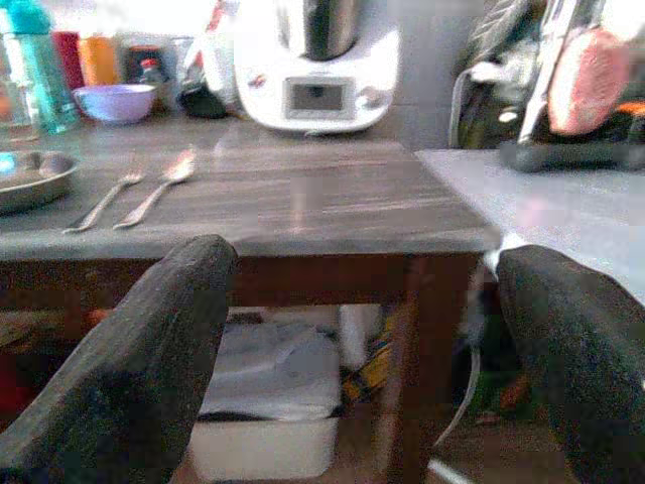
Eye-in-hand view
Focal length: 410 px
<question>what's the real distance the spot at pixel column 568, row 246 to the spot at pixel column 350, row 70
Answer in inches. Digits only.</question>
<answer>19.9</answer>
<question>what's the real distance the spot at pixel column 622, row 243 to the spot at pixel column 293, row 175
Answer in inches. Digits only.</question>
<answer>13.8</answer>
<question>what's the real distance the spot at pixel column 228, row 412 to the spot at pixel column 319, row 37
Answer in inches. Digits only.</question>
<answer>27.6</answer>
